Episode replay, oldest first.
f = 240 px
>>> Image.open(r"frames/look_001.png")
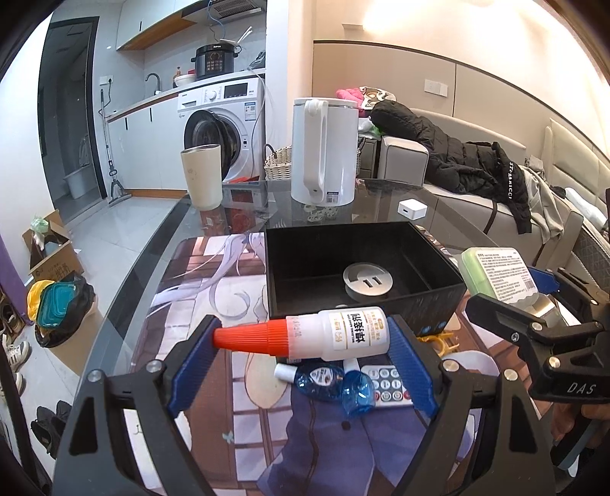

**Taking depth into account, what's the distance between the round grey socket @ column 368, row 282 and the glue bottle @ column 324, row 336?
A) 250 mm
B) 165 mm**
B)

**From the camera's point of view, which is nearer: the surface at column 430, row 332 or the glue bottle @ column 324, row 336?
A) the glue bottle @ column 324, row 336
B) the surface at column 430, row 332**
A)

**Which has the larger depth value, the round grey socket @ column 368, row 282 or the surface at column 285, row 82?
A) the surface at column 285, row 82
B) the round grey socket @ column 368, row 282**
A)

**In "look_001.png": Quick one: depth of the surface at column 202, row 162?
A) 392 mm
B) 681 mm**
A)

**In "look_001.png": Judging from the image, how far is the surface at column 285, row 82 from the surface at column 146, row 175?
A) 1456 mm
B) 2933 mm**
A)

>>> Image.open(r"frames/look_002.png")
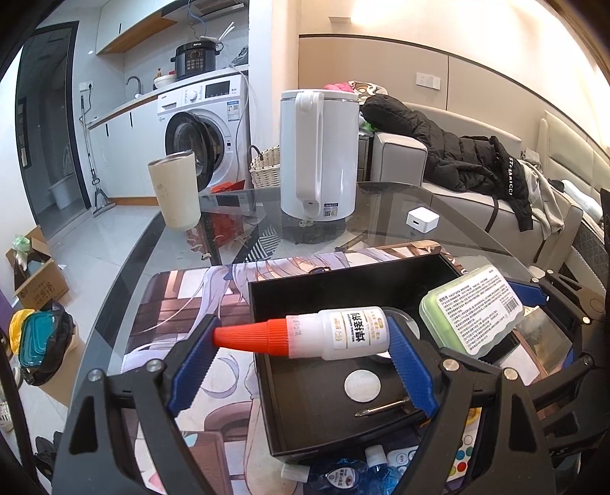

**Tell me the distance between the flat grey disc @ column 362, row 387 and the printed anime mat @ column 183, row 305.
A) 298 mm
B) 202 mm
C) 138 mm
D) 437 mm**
B)

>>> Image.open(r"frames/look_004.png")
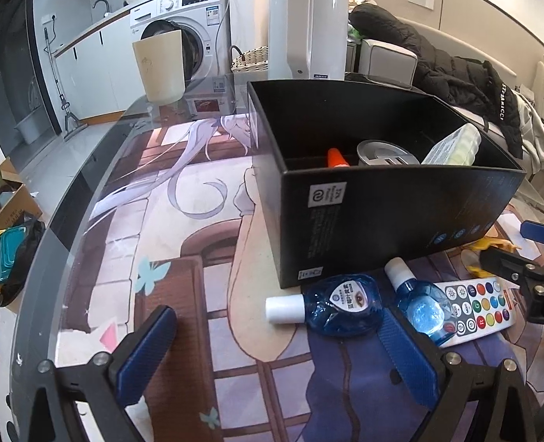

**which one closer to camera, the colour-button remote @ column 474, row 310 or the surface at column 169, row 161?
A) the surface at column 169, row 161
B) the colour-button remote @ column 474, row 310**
B)

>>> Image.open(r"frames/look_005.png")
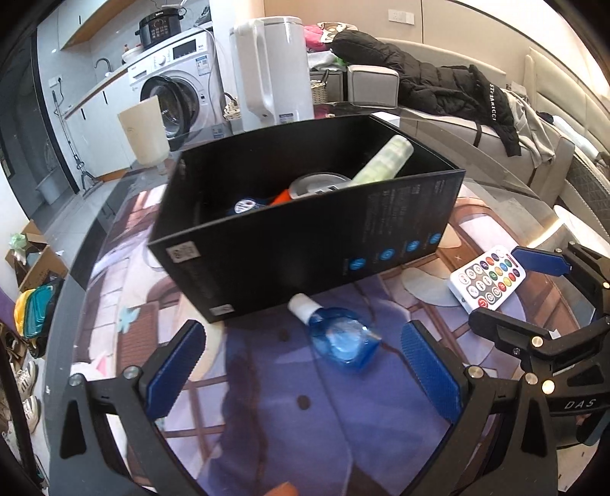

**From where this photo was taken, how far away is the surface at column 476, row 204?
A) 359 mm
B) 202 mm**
B)

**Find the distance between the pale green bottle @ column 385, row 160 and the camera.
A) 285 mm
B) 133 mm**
B)

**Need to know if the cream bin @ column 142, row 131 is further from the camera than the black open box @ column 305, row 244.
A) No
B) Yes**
B)

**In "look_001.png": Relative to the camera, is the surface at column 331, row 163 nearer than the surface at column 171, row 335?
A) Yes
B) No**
B)

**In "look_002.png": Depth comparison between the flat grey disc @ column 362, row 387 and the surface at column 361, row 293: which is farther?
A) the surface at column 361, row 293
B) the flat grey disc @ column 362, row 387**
A)

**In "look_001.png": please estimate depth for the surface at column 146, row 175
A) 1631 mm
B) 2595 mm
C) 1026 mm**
A)

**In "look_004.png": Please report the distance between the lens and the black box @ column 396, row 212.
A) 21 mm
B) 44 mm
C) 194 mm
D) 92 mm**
D)

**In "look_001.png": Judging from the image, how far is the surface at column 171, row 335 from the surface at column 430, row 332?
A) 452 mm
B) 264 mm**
B)

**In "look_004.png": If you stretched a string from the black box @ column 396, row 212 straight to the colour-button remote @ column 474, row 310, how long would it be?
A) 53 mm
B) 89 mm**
B)

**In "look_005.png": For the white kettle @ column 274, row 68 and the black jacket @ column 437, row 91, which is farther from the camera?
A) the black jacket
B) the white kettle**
A)

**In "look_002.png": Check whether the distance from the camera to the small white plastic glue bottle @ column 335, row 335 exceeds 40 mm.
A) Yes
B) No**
A)

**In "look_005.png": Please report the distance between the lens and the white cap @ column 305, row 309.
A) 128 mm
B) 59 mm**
A)

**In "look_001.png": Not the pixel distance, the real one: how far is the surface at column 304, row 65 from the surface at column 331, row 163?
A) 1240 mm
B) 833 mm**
A)

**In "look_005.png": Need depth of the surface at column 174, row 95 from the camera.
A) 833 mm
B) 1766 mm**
A)

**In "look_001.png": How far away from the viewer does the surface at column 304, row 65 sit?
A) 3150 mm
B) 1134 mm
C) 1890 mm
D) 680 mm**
B)

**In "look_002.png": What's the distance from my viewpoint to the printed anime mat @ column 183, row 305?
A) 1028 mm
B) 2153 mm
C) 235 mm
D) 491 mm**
C)

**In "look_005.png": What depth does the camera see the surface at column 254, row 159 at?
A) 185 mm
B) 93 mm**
A)

